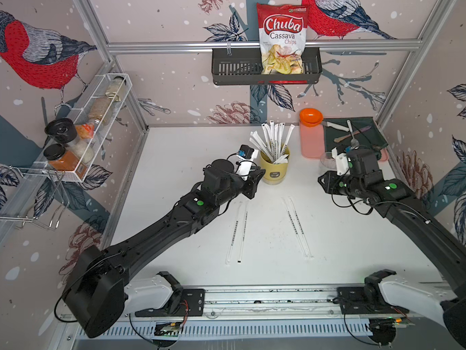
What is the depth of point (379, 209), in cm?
55.6
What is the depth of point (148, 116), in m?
1.23
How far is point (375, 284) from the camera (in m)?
0.65
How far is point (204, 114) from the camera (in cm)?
123.7
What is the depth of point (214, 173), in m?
0.58
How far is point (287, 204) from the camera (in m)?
0.96
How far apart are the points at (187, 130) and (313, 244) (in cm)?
77.7
